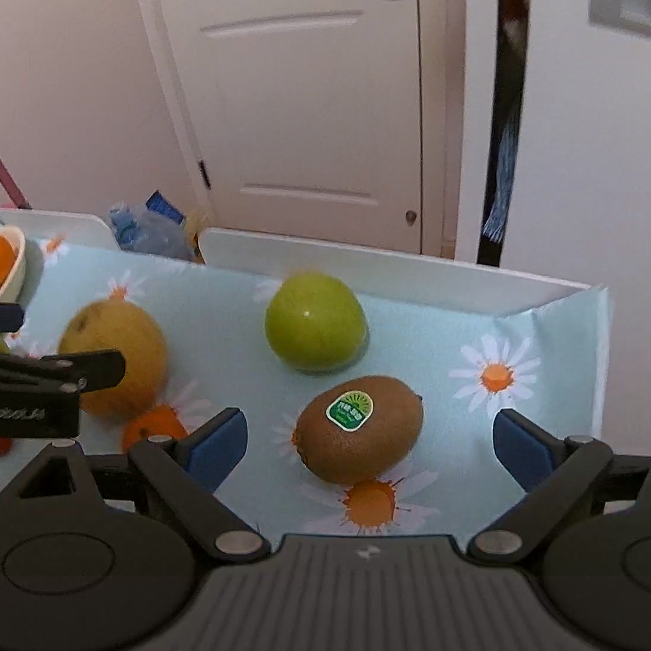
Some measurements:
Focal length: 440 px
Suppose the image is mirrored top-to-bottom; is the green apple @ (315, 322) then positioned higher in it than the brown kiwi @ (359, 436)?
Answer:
No.
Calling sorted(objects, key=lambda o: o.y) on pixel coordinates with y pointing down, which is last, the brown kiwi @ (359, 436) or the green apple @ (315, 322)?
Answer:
The brown kiwi.
